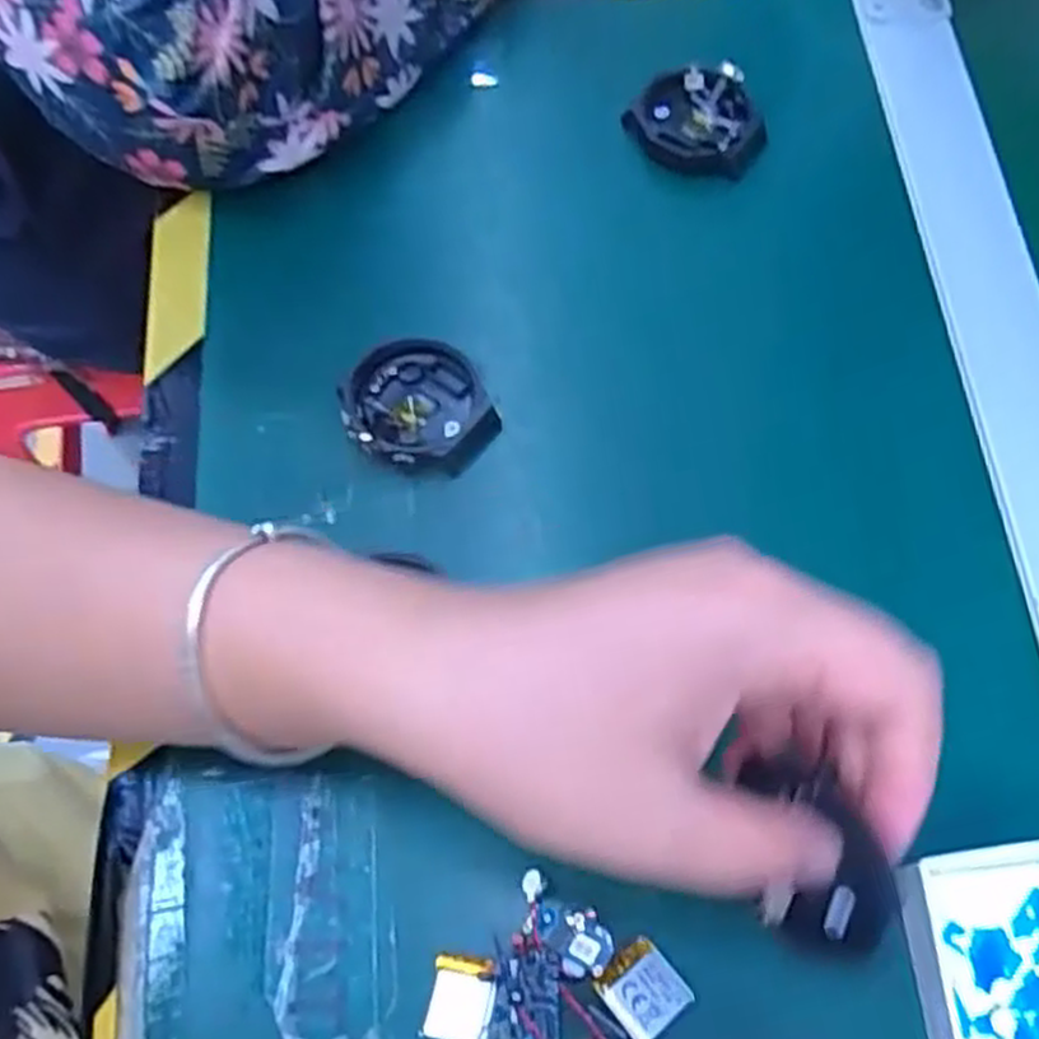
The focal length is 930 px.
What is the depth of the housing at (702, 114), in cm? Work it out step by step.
Edge pixels: (621, 120), (763, 120)
Real size ≈ 6.0 cm
Apparent size = 763 − 621 = 142 px
Distance from the camera = focal length × real size / apparent size = 930 × 6.0 / 142 = 39.3 cm
